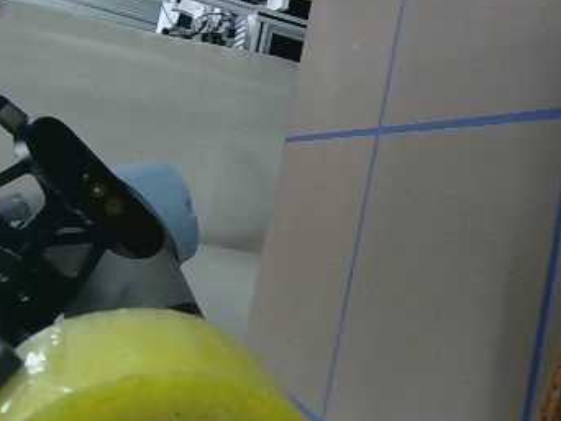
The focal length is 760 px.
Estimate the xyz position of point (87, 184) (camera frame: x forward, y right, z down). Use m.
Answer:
(0.376, -0.094, -0.013)

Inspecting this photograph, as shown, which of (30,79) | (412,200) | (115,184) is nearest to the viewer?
(115,184)

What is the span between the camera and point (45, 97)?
1.777m

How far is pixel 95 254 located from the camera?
15.38 inches

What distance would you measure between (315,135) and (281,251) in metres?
0.215

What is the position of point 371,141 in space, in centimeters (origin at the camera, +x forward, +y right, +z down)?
(105.2, 12.8, -9.6)

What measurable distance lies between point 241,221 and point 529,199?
1.288 meters

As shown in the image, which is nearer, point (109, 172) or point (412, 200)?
point (109, 172)

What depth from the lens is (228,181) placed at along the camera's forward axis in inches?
75.75

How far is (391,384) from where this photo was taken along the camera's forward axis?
88.9 centimetres

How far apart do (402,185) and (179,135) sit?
3.382ft

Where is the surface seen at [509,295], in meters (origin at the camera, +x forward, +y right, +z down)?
(0.706, 0.214, 0.080)

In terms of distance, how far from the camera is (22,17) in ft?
5.756

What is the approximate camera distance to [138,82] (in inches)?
72.44

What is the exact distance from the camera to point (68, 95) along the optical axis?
5.878 ft

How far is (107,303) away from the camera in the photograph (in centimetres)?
39.5

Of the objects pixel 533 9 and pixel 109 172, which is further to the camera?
pixel 533 9

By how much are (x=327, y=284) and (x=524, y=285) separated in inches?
17.66

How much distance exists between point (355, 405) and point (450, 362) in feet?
0.707

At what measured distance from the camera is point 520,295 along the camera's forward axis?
691 mm

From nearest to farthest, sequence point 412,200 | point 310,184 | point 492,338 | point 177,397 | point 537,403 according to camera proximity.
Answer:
point 177,397, point 537,403, point 492,338, point 412,200, point 310,184

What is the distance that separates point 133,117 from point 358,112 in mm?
870

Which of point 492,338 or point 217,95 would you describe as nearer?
point 492,338
